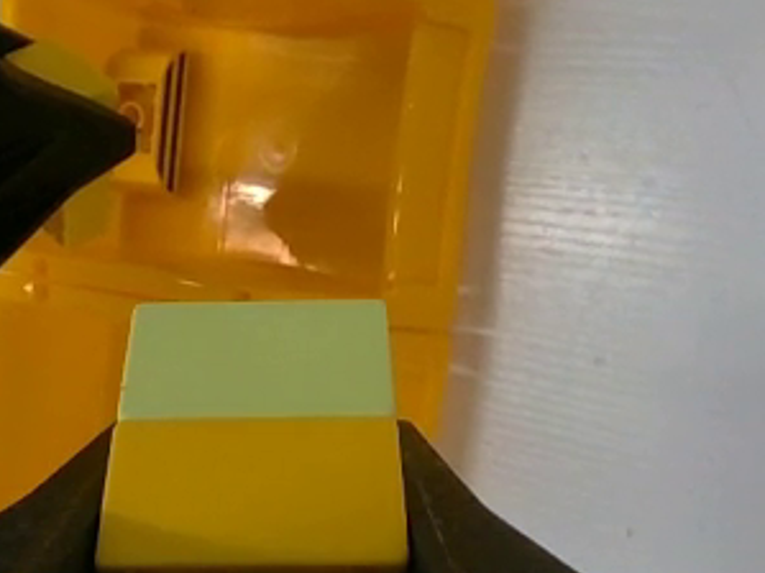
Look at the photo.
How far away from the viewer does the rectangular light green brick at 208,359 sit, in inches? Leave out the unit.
4.7
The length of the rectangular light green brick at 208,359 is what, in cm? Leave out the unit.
3.2
